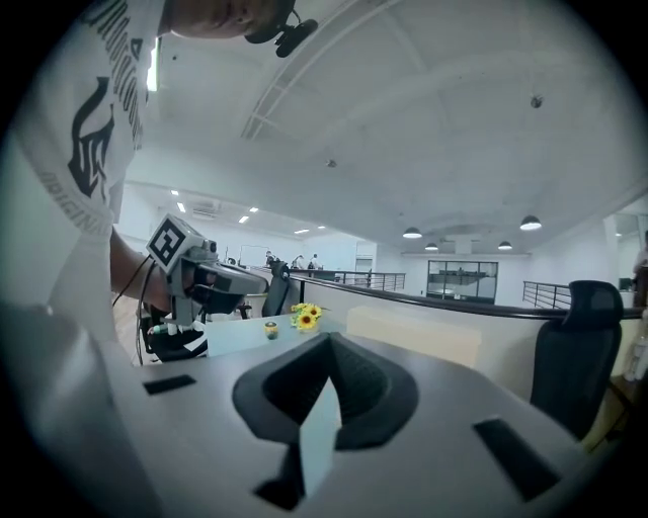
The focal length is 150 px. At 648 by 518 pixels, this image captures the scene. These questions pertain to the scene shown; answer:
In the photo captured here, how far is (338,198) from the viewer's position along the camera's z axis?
371.3cm

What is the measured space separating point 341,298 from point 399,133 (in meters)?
2.961

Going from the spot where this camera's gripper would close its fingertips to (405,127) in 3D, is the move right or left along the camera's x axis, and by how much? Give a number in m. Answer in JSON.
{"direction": "right", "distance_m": 1.295}

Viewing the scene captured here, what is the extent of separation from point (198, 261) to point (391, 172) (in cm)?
393.4

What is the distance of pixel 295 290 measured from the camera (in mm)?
1425

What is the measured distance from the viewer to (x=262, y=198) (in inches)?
101.40

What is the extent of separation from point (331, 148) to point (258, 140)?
142.3 cm

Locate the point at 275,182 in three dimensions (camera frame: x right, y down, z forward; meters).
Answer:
(-1.068, -1.401, 2.681)

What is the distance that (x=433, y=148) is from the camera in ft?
7.443

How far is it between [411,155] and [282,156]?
262.1cm

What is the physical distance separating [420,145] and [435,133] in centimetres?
38.8

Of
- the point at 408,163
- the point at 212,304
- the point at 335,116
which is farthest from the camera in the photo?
the point at 408,163

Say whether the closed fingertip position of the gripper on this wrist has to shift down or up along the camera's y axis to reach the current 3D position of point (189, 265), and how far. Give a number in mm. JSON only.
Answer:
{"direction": "up", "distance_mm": 37}

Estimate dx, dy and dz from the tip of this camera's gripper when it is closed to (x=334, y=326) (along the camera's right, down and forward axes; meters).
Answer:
(0.030, 0.420, 0.841)

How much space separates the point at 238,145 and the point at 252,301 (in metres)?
2.632

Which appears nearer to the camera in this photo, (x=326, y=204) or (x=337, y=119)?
(x=337, y=119)

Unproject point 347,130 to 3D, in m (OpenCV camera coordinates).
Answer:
(0.296, -2.226, 2.247)

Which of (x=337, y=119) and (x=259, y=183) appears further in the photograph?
(x=259, y=183)

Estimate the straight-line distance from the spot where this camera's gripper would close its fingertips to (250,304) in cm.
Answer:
180.7

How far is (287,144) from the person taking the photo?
259.1 cm

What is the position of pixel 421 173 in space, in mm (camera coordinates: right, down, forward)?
(2130, -1919, 3017)

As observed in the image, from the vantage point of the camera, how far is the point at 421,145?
2.283m

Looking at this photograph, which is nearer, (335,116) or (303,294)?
(303,294)

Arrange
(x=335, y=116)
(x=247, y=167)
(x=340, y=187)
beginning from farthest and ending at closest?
(x=340, y=187)
(x=247, y=167)
(x=335, y=116)

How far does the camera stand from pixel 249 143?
219.6 centimetres

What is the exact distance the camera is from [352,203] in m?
4.032

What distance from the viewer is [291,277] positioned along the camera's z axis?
148.5 cm
